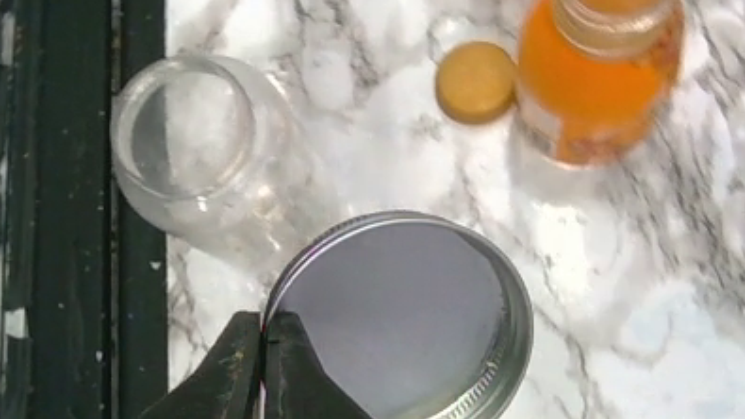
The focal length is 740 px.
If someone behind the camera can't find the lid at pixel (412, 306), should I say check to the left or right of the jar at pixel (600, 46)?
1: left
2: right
1
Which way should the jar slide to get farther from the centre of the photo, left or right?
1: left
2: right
2
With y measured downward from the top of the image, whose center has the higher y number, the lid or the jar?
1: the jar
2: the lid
2
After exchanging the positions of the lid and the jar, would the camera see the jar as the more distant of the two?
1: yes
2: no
2
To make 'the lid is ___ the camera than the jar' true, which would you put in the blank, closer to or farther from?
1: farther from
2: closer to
2
